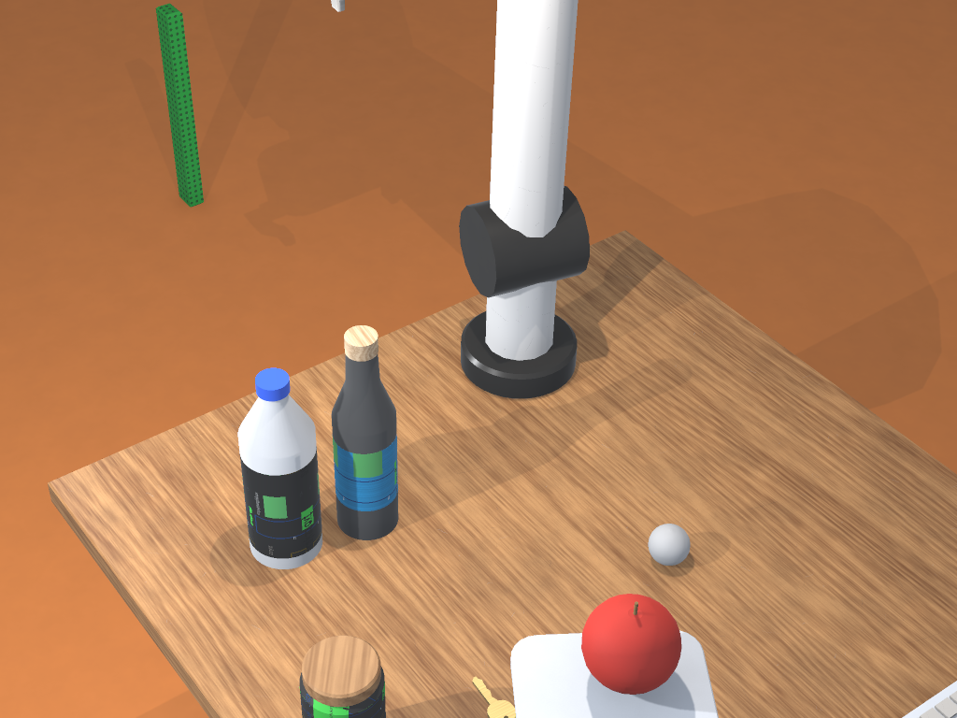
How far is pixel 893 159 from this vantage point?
126.95 inches

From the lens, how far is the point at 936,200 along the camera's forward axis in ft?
10.211

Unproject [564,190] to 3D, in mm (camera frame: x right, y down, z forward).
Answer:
(88, -172, 1595)

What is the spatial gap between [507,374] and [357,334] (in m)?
0.301

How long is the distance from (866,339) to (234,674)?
1690 millimetres

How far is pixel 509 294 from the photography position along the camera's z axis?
161.0 centimetres

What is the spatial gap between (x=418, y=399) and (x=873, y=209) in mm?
1685

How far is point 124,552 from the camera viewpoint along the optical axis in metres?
1.489

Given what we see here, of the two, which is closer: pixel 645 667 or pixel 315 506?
pixel 645 667

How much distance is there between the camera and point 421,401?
1.662 m

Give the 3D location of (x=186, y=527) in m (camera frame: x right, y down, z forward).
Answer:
(-0.284, 0.164, 1.516)

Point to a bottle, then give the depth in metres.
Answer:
(280, 476), 1.398 metres

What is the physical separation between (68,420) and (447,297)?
70.7 cm

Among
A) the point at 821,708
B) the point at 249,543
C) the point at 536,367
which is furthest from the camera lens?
the point at 536,367

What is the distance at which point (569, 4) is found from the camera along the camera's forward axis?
140.2cm

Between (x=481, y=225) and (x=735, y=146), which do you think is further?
(x=735, y=146)

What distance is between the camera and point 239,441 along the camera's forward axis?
4.588 feet

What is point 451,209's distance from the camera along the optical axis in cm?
305.5
